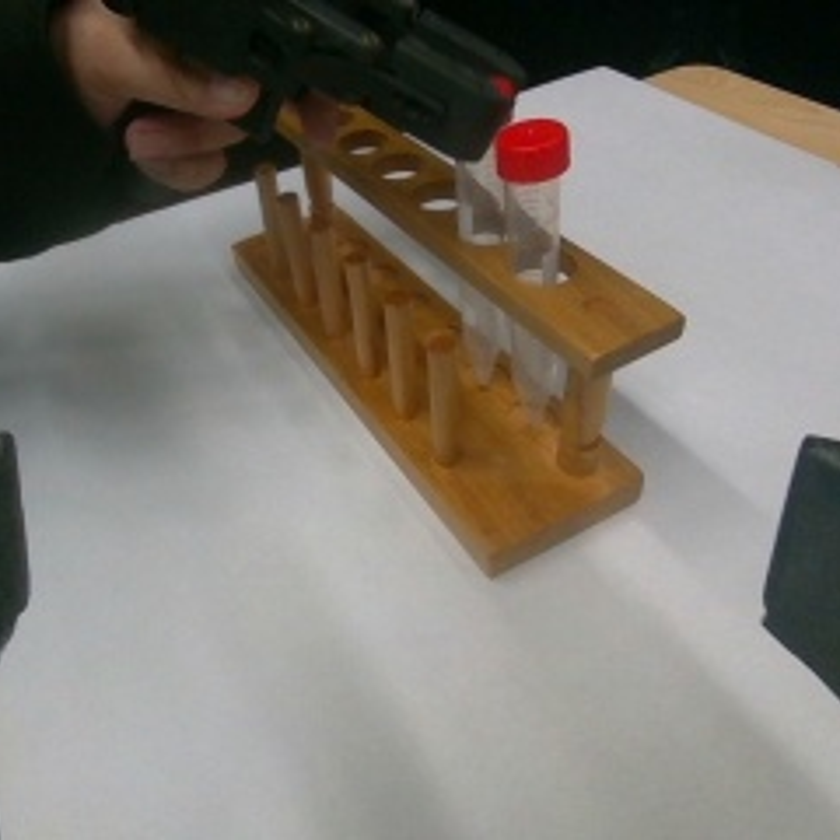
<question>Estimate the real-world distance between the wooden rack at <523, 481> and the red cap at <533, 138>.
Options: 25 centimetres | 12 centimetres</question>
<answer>12 centimetres</answer>
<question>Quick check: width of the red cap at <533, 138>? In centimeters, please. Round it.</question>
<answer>2 centimetres</answer>
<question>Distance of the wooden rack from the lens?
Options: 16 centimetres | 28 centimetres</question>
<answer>28 centimetres</answer>
